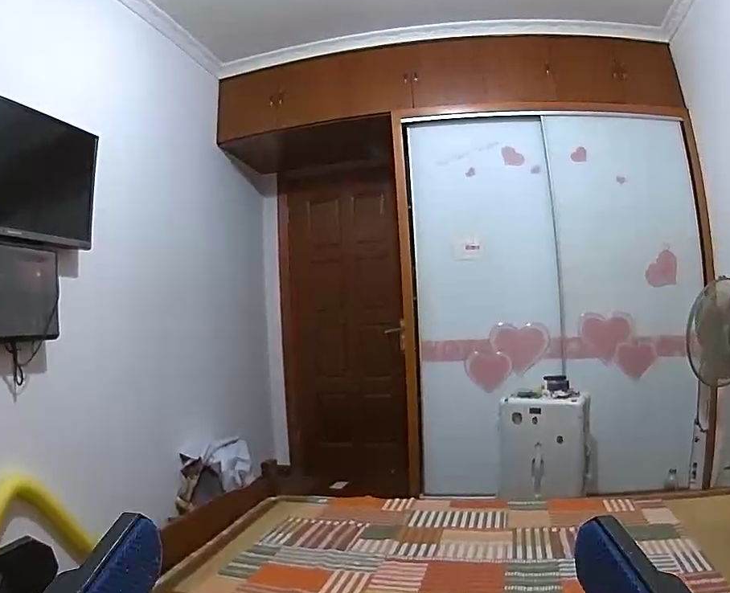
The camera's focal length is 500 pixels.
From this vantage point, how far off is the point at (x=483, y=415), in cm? roughly 225.2 cm
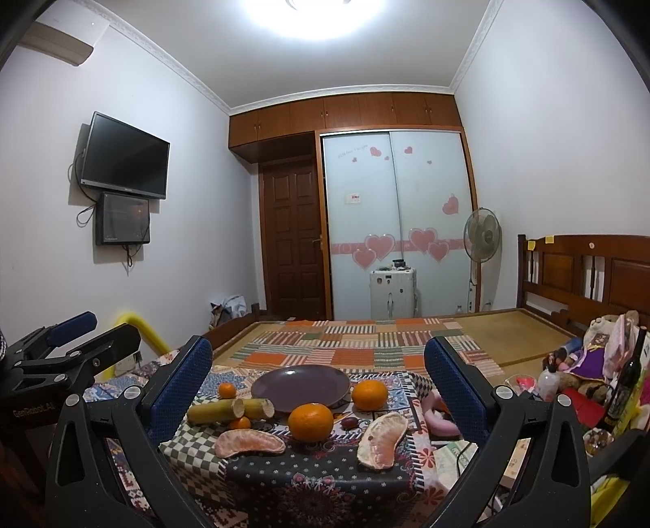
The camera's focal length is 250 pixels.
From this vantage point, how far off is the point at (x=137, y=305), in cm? roughly 128.0 cm
